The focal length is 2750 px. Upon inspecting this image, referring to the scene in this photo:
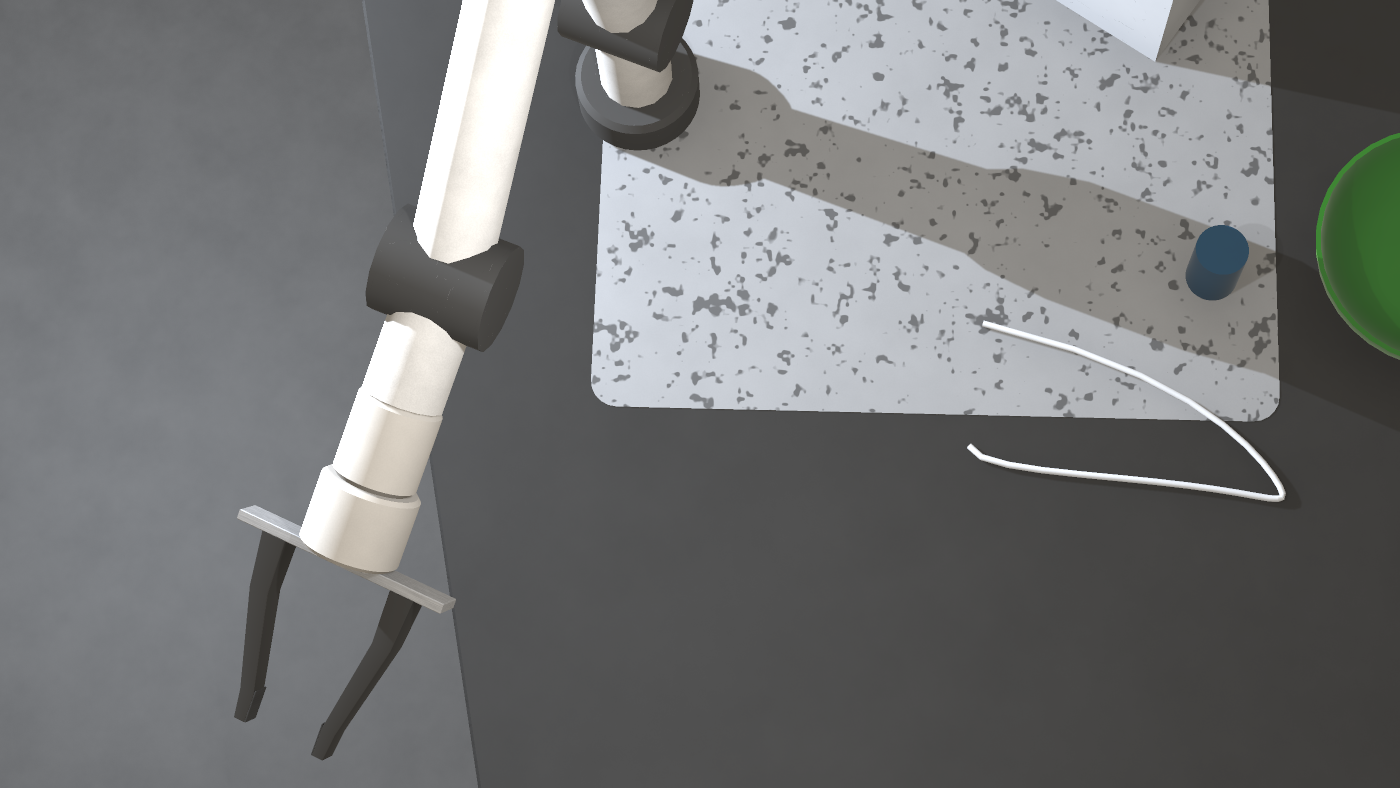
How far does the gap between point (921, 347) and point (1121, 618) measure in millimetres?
210

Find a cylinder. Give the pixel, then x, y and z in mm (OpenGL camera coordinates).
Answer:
[1217, 262], at (316, 80, -1684)

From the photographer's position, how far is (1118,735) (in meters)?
1.648

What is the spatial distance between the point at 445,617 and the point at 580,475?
94.7 centimetres

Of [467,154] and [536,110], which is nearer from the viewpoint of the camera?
[467,154]

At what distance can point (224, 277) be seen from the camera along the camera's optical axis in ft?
8.985

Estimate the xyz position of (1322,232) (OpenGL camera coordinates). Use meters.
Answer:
(0.383, 0.099, -1.695)

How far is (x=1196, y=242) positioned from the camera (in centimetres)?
169.2

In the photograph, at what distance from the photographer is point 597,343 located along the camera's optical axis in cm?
173.4

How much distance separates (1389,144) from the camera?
170.3cm

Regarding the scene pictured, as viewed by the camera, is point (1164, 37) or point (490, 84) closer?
point (490, 84)

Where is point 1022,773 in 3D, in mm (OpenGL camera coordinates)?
(192, -226, -1644)

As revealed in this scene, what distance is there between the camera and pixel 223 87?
2.800 meters

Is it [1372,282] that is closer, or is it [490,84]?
[490,84]

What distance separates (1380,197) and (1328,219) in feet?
0.159

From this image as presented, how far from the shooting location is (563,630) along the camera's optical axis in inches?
66.14

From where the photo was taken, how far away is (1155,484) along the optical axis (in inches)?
66.55

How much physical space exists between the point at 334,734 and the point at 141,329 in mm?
1300
